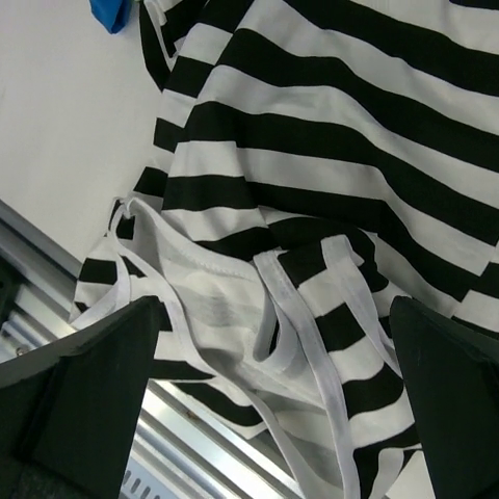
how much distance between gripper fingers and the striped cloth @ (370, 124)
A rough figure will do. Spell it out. one hundred nineteen millimetres
